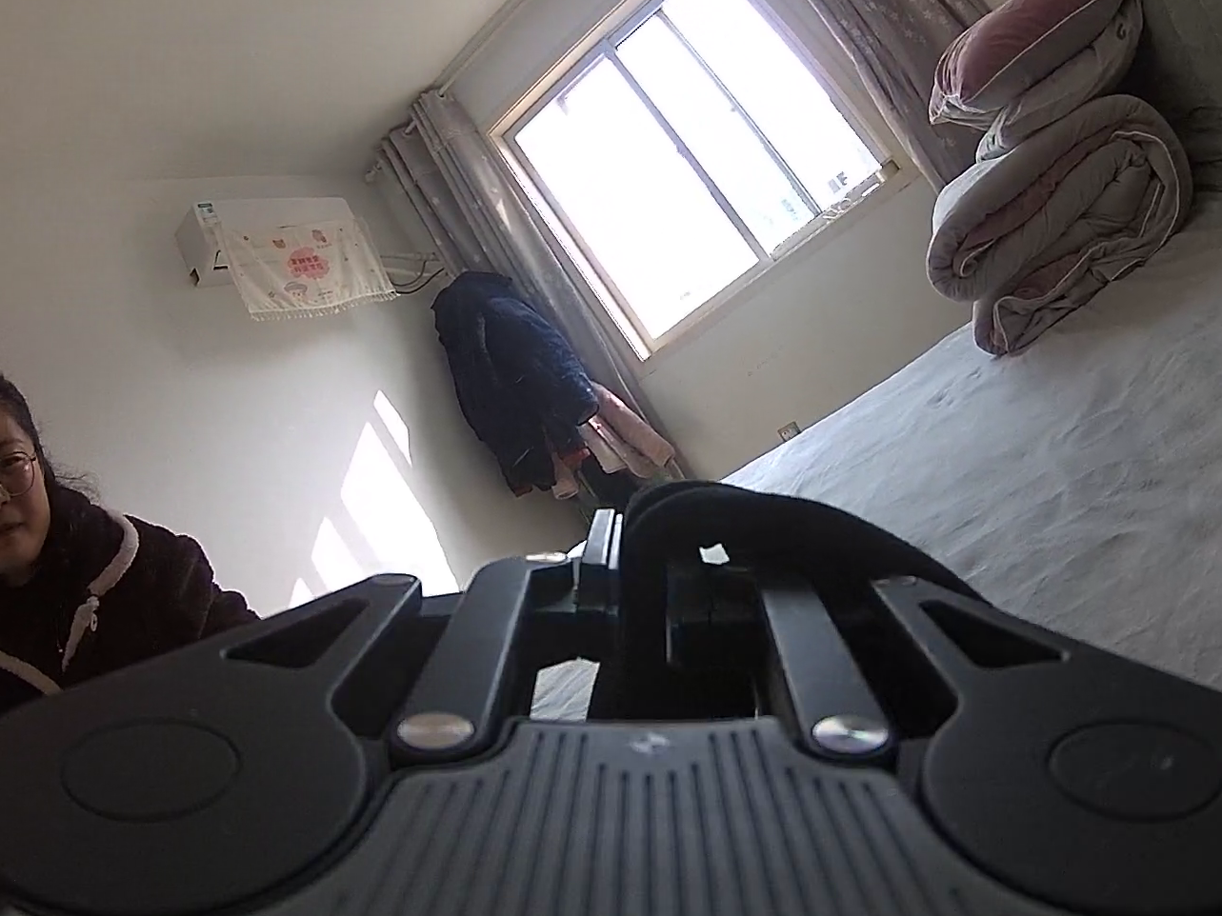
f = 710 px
Would you say the black garment at pixel (524, 388) is wider than 100 cm? Reply YES or NO.
NO
Distance of the black garment at pixel (524, 388) relative to the grey bed sheet at pixel (1174, 483)?
265 cm
Depth-wise, which is further back, the grey bed sheet at pixel (1174, 483) or the black garment at pixel (524, 388)?
the black garment
